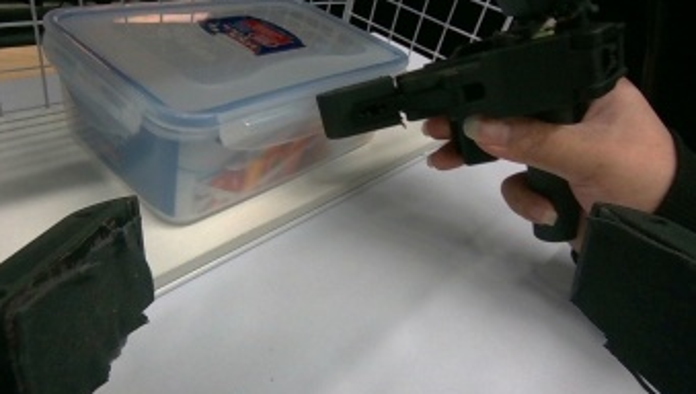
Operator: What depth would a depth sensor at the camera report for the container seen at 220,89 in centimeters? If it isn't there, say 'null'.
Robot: That's 20.8 centimetres.
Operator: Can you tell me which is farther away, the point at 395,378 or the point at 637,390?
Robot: Looks like the point at 637,390.
